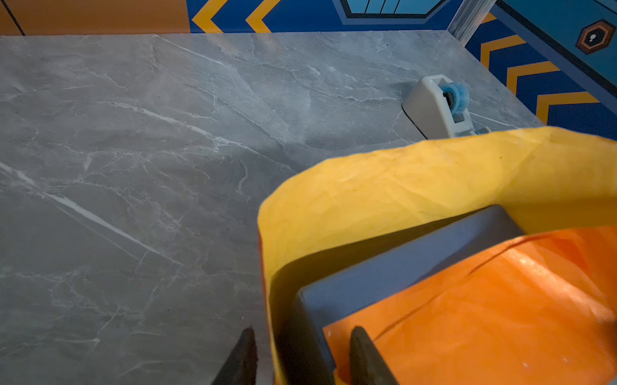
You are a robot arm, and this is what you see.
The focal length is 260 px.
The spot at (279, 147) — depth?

I'd estimate 30.9 centimetres.

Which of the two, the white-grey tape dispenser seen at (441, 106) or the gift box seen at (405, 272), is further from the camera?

The farther one is the white-grey tape dispenser.

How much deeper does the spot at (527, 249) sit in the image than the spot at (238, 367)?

I'd say 5.8 centimetres.

